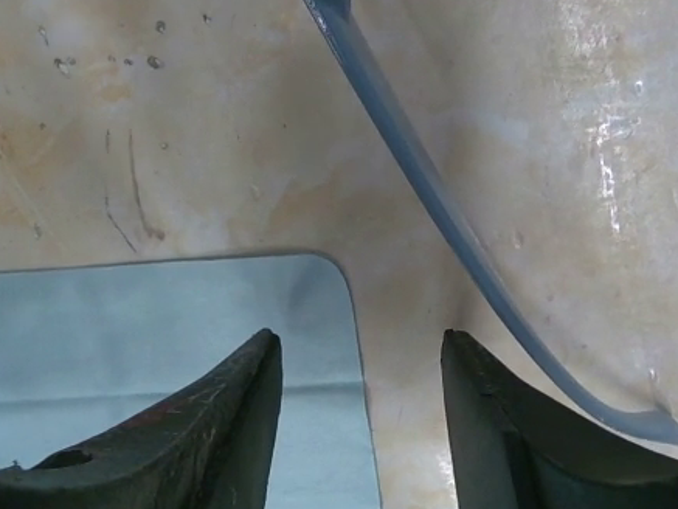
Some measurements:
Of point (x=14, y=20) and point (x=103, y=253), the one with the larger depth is point (x=103, y=253).
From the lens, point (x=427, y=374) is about 15.9 centimeters away.
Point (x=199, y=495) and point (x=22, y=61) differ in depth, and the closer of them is point (x=199, y=495).
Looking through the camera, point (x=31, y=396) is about 17.9 centimeters away.
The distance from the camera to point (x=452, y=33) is 12.3 centimeters.
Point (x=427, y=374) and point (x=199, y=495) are 8.9 centimeters apart.
